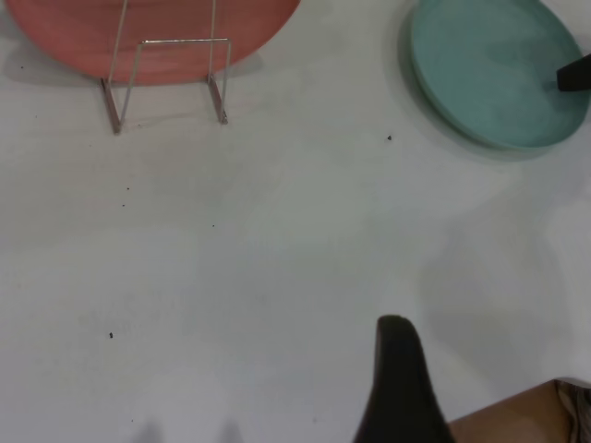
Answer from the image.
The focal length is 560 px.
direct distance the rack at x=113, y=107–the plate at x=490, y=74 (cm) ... 36
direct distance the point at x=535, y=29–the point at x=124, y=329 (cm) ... 51
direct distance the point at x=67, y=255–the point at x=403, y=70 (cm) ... 34
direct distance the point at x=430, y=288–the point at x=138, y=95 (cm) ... 28
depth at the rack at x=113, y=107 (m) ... 0.43
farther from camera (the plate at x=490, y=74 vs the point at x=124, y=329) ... plate at x=490, y=74
